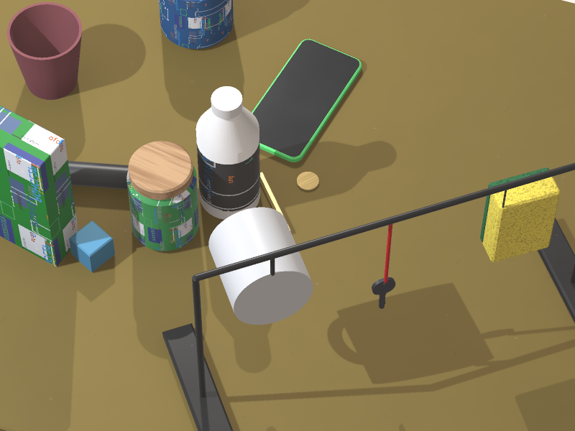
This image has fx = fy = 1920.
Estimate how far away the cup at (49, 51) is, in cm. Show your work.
Physical span ≈ 6.9 cm
Endpoints: (12, 51), (80, 51)
Apparent span = 80 - 12 = 68 px
Distance = focal length * physical span / apparent span = 1920 * 6.9 / 68 = 194.8 cm
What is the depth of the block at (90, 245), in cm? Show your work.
Physical span ≈ 4.0 cm
Endpoints: (79, 231), (104, 262)
Apparent span = sqrt((104 - 79)^2 + (262 - 231)^2) = 40 px
Distance = focal length * physical span / apparent span = 1920 * 4.0 / 40 = 192.0 cm
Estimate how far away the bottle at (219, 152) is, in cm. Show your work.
Physical span ≈ 6.0 cm
Endpoints: (197, 153), (259, 152)
Apparent span = sqrt((259 - 197)^2 + (153 - 152)^2) = 62 px
Distance = focal length * physical span / apparent span = 1920 * 6.0 / 62 = 185.8 cm
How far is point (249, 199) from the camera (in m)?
1.928
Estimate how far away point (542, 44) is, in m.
2.076
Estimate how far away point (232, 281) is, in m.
1.703
